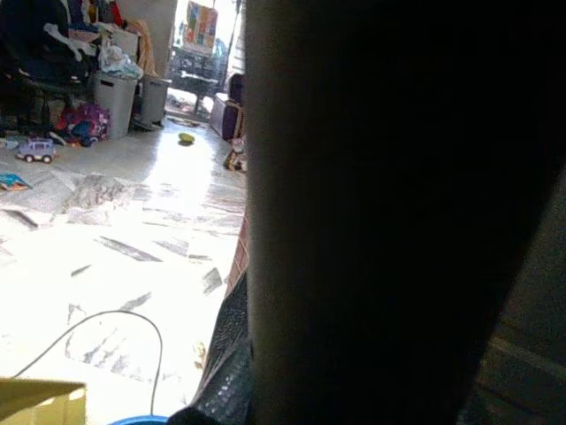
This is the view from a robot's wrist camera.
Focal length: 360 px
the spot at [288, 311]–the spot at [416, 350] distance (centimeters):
2.7
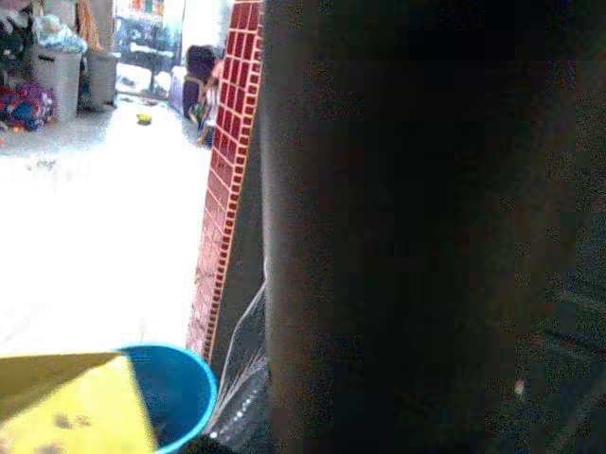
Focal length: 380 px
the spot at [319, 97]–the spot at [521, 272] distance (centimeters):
4.5
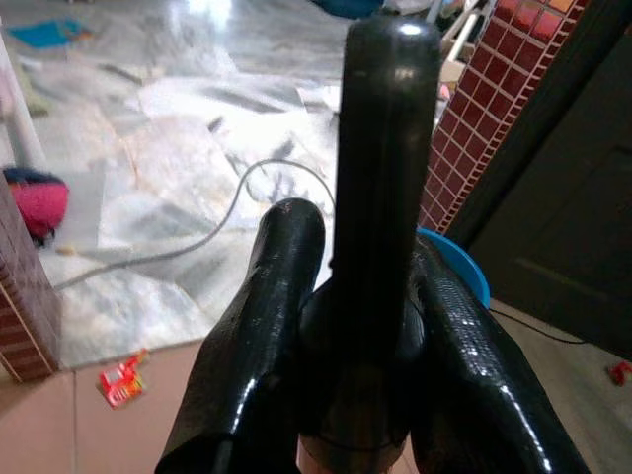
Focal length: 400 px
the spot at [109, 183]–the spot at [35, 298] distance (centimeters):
54.3
